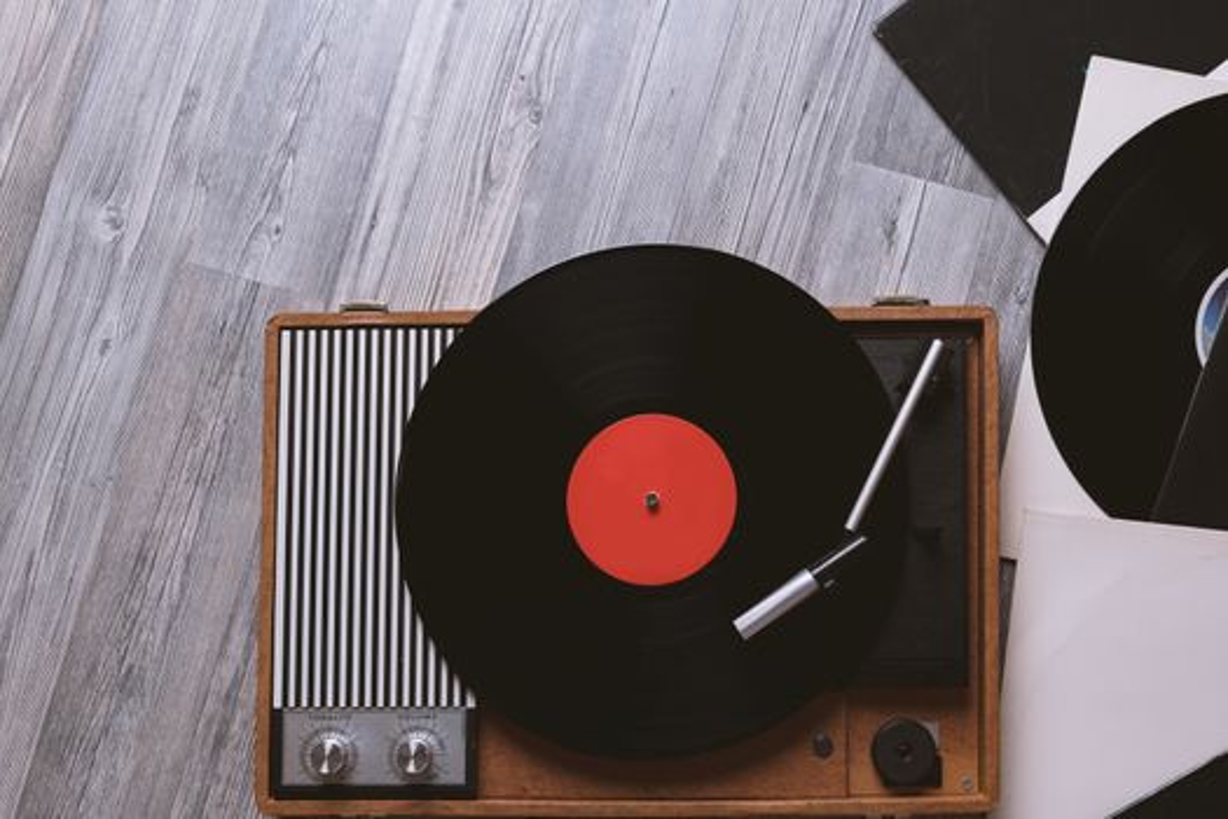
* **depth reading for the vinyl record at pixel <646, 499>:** 1.23 m.
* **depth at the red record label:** 1.23 m.
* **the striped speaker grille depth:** 1.25 m.
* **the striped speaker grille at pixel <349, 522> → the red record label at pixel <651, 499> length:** 0.18 m.
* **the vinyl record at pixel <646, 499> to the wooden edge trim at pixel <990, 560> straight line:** 0.21 m.
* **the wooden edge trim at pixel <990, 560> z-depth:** 1.24 m.
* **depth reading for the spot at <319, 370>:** 1.26 m.
